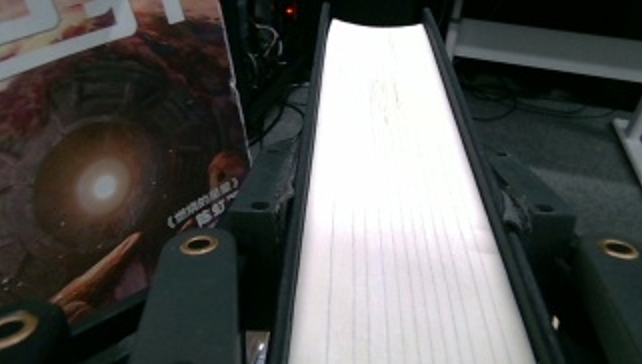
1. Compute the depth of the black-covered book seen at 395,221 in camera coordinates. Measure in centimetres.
About 8.7 cm from the camera.
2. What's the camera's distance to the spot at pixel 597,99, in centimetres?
Estimated at 181.8 cm.
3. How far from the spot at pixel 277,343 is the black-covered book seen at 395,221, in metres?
Straight line: 0.033 m.
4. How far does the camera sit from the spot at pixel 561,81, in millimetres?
It's roughly 1873 mm from the lens.
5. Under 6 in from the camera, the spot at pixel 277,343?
yes
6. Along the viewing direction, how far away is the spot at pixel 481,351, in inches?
I'd say 2.7 in.
